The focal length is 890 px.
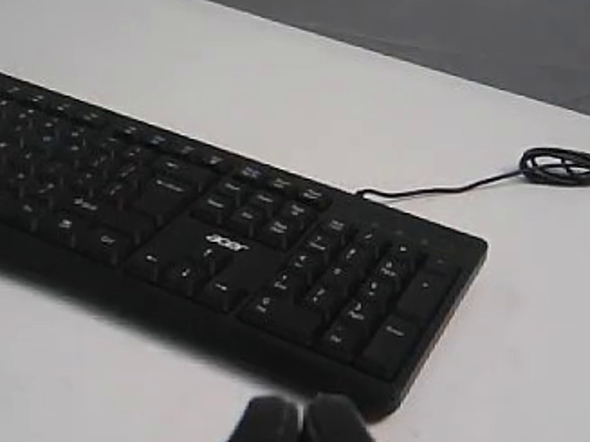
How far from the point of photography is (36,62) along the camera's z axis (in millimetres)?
646

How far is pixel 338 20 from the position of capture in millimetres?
1219

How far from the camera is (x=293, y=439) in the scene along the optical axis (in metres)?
0.100

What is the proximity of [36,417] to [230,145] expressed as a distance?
0.864 feet

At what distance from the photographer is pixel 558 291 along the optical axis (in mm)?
470

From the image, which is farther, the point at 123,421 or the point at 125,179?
the point at 125,179

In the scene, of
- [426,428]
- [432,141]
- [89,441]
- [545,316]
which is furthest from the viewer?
[432,141]

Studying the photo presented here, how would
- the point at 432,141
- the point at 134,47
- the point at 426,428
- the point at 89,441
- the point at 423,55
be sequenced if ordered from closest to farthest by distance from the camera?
1. the point at 89,441
2. the point at 426,428
3. the point at 432,141
4. the point at 134,47
5. the point at 423,55

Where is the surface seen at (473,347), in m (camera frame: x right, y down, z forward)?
(0.085, 0.060, 0.420)

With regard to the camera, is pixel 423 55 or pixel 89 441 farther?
pixel 423 55

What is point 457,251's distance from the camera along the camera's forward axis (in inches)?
17.81

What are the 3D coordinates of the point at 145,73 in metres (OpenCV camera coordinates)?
(-0.109, -0.108, 0.653)

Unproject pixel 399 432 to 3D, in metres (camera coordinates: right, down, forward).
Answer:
(0.043, 0.087, 0.365)

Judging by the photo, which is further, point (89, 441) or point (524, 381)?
point (524, 381)

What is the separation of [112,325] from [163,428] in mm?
69

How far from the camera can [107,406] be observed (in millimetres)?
357

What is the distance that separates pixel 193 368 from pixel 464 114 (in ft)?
1.165

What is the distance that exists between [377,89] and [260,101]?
0.326 ft

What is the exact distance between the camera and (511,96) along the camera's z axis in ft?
2.292

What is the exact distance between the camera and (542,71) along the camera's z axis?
112.5 cm

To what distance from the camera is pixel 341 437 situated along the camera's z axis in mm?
101

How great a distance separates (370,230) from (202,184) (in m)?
0.092

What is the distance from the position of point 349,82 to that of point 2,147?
0.289 metres
